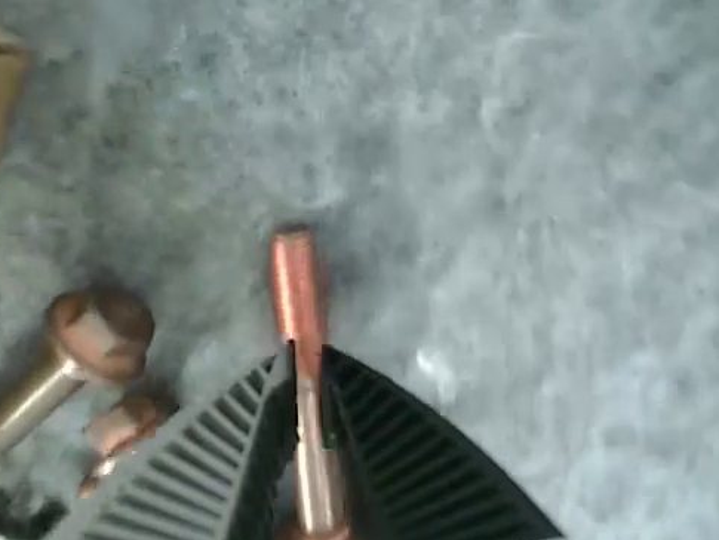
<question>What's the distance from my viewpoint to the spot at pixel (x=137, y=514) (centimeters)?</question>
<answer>8.7</answer>
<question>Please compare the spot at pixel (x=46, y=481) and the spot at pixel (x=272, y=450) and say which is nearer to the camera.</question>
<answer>spot at pixel (x=272, y=450)</answer>
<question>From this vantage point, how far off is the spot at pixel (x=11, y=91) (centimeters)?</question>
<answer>11.8</answer>
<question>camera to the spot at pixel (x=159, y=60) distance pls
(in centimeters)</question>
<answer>11.9</answer>
